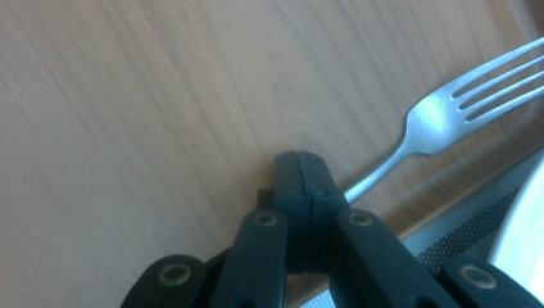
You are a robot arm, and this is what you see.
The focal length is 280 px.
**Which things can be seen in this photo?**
A silver fork, a black gripper, a wood-grain surface, a grey woven mat and the edge of a white round object are in view.

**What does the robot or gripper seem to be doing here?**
The gripper seems to be picking up or placing a fork on a wooden surface.

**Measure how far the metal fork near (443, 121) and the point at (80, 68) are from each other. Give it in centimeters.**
14.8 centimeters

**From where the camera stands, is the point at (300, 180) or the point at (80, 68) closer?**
the point at (300, 180)

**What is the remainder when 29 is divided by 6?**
The remainder is 5, since 6 times 4 is 24.

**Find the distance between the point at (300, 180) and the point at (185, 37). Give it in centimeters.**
7.1 centimeters

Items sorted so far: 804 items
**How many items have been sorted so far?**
804 items

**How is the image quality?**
Slightly soft, with dim, uneven light

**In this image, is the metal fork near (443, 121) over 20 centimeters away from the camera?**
no

